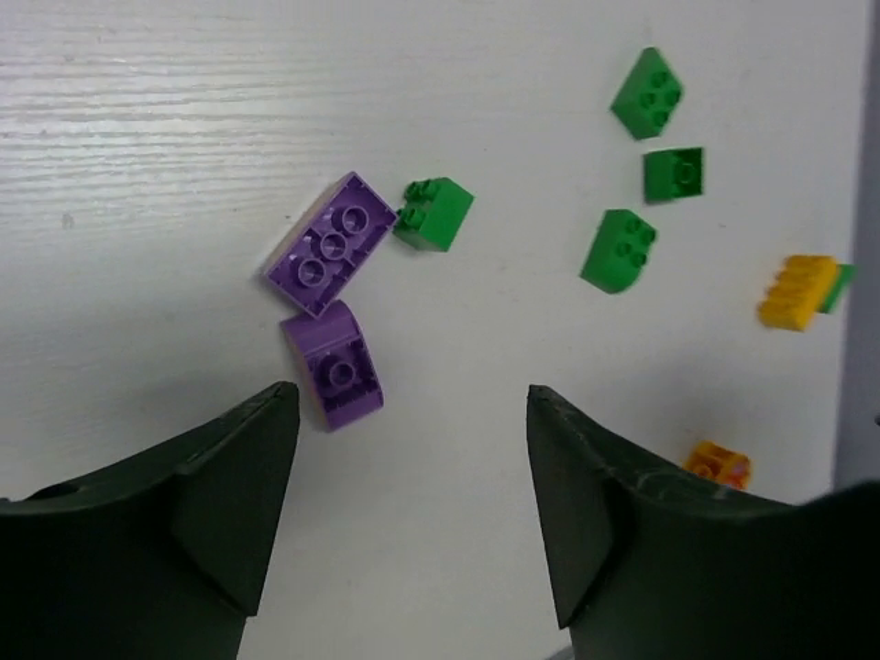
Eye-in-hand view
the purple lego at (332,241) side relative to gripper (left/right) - Left.
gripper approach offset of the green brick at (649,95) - 0.24 meters.
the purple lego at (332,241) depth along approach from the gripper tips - 0.12 meters.
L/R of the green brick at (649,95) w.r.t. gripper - Right.
